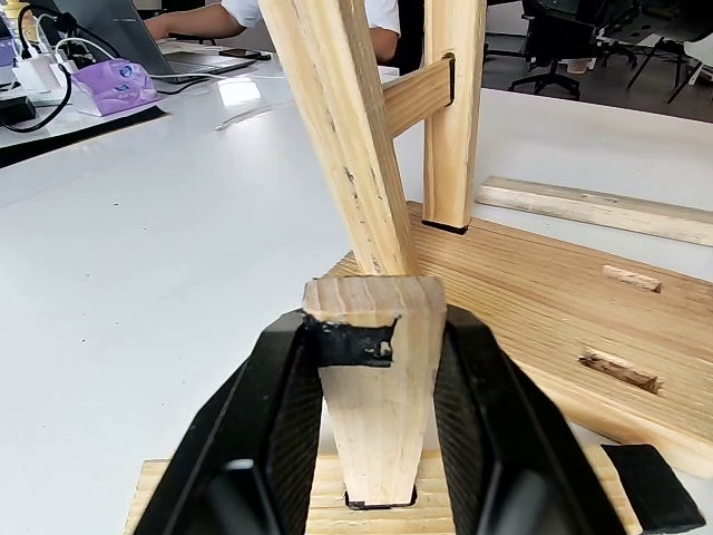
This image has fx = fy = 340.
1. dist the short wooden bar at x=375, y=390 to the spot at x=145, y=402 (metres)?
~0.152 metres.
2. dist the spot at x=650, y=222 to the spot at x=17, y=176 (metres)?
~0.612 metres.
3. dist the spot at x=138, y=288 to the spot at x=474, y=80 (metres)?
~0.262 metres.
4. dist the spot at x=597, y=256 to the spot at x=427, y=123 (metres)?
~0.144 metres.
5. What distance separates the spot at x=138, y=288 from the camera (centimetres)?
~23.6 centimetres.
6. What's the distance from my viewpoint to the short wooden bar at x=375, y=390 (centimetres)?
~8.4 centimetres.
